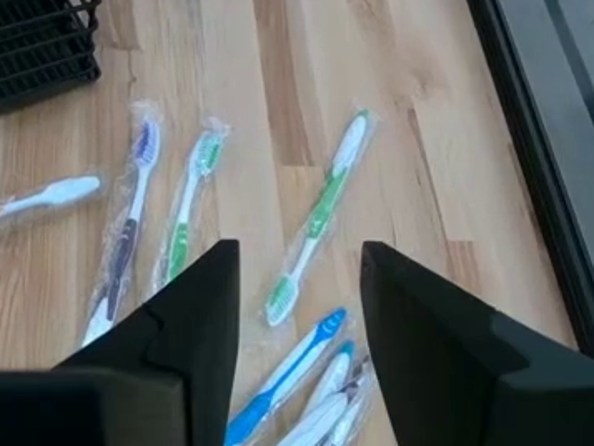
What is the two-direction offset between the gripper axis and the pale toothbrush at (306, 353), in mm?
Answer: Right: 24 millimetres, down: 163 millimetres
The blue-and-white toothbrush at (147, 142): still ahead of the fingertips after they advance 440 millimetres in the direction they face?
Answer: No
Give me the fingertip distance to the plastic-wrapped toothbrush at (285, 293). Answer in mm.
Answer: Approx. 233 millimetres
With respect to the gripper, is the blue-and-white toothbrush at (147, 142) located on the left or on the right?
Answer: Left
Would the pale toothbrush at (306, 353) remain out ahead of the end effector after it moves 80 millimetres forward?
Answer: Yes
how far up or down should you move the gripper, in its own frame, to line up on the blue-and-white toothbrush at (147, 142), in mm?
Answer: Down: 48 millimetres
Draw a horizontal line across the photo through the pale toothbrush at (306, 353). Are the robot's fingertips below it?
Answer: No
